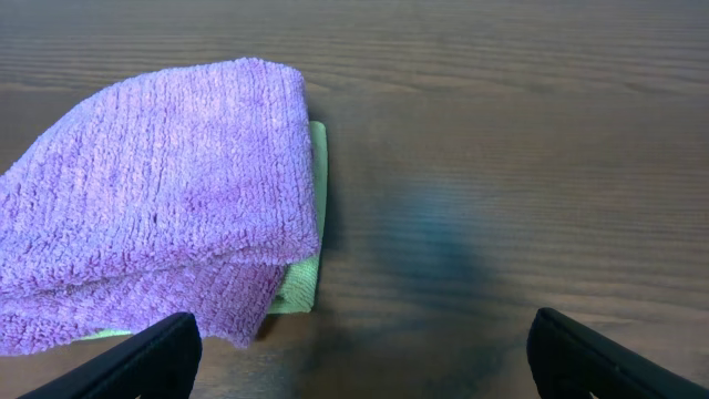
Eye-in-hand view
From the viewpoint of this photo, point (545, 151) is 25.1cm away.
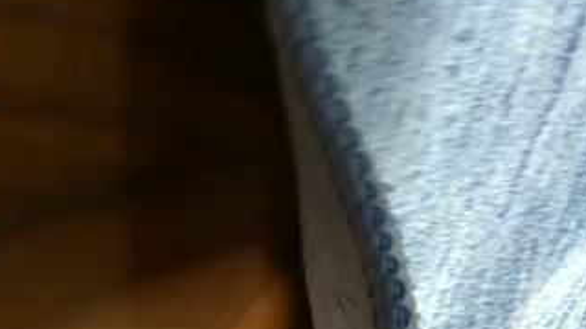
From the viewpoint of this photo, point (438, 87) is 11.8cm away.
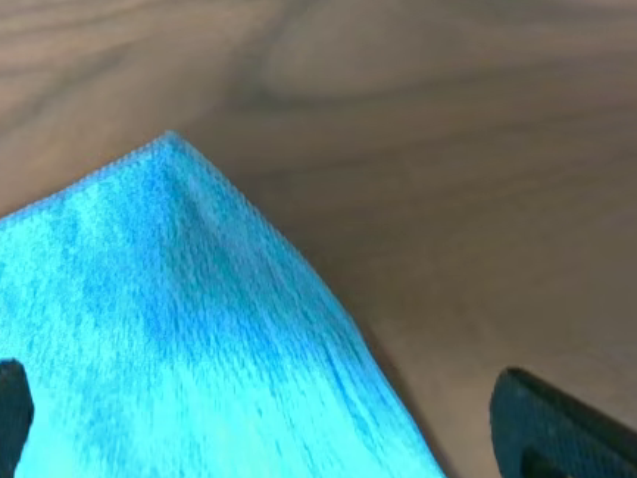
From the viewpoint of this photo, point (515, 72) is 17.7cm away.
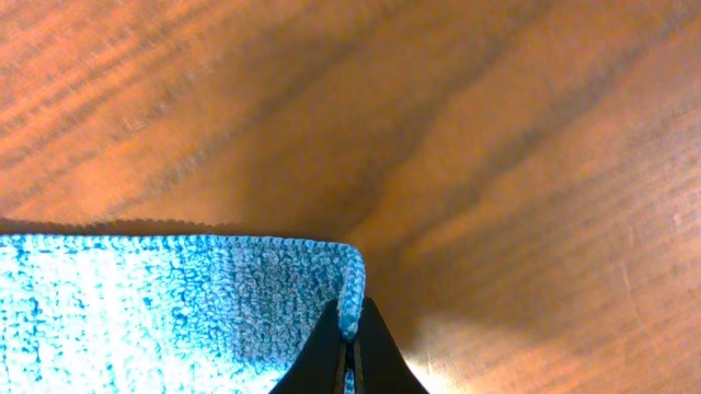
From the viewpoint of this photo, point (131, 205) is 9.8cm away.
